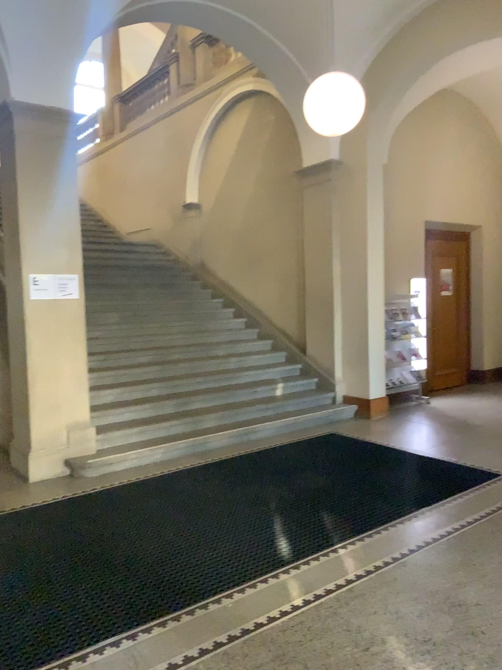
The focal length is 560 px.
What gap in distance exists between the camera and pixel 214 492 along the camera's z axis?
447 cm

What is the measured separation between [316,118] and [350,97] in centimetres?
32

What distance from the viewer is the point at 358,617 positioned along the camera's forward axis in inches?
106

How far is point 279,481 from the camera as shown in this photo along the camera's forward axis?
4.68 metres

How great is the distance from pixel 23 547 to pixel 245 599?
156 centimetres

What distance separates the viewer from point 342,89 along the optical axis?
455 cm

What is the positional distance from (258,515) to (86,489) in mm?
1558

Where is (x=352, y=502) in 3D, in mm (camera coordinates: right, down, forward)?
(768, 1301, 4145)

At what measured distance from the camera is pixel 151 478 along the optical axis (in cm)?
487

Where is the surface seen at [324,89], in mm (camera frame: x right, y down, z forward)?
(608, -1952, 4555)

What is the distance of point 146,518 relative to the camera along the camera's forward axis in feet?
13.0

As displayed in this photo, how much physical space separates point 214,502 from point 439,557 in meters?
1.69

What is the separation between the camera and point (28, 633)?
2.60 m

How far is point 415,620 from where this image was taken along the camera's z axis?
2660mm

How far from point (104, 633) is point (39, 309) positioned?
3.10m

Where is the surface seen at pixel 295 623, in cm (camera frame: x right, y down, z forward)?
(22, 142, 268)

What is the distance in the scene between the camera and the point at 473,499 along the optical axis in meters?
4.11
